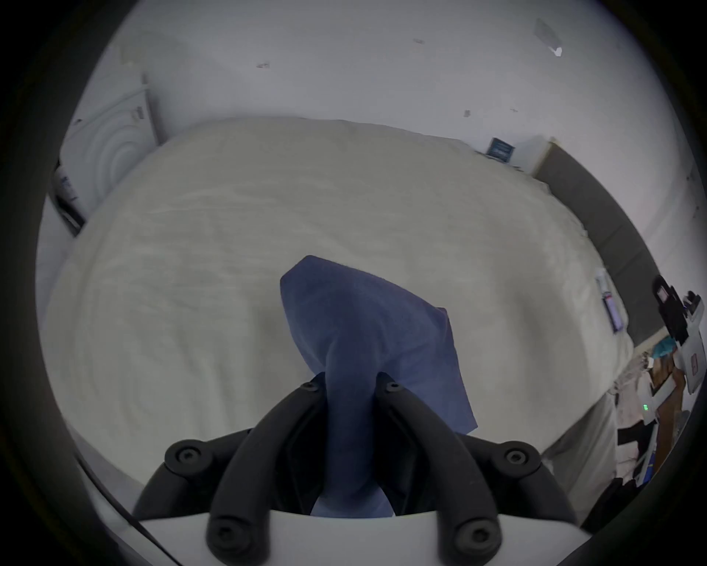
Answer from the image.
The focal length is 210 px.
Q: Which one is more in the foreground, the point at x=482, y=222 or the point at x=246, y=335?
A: the point at x=246, y=335
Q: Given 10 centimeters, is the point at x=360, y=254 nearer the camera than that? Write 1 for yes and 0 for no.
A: 0
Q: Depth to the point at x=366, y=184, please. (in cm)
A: 41.2 centimeters
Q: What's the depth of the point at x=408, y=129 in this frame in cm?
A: 83.4 centimeters
